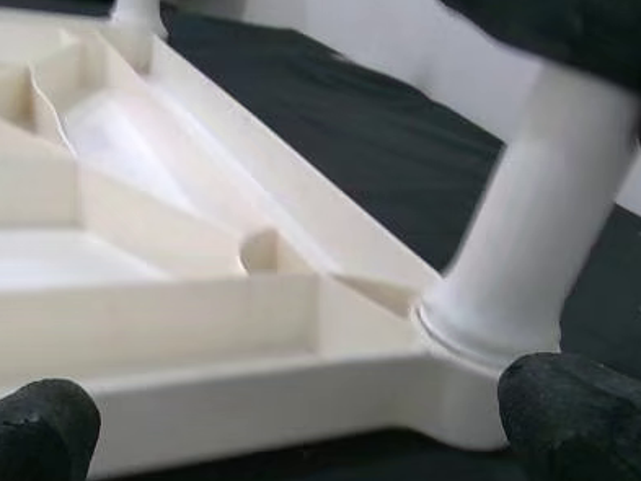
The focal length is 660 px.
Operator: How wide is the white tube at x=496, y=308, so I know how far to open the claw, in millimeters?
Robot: 41 millimeters
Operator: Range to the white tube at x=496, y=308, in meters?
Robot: 0.249 meters
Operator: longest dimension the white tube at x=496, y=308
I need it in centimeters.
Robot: 10.5 centimeters
